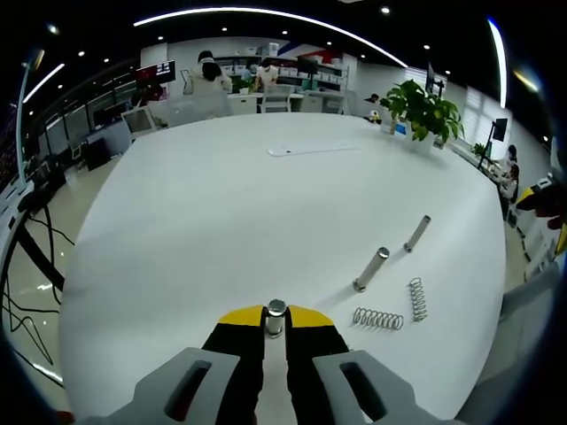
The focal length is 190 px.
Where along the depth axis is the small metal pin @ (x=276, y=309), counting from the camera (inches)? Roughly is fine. That's 4 in.
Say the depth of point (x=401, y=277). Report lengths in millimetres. 185 mm, roughly.
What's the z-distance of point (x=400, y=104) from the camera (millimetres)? That's 561 mm.
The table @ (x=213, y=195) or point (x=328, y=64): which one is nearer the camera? The table @ (x=213, y=195), I think.
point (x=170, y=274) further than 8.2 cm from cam yes
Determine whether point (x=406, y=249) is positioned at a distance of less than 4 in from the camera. no
